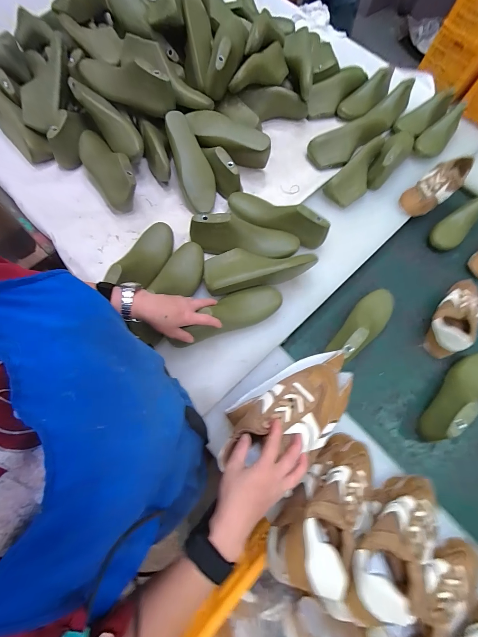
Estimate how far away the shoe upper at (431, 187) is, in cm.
78.1
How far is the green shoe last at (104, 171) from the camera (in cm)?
68.2
